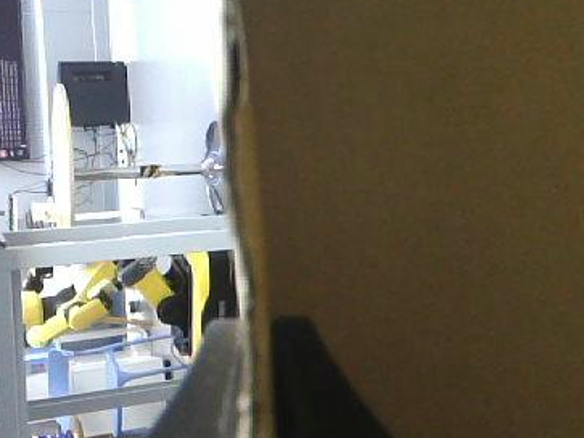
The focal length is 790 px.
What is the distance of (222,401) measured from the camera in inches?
3.62

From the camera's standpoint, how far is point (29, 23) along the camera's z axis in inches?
145.87

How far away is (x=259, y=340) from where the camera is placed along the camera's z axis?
0.352 ft

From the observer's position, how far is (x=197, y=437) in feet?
0.279

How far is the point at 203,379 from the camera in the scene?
0.098m

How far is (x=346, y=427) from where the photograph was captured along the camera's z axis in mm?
87

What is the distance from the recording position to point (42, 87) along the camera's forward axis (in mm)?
3749

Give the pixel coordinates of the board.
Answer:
(504, 145)
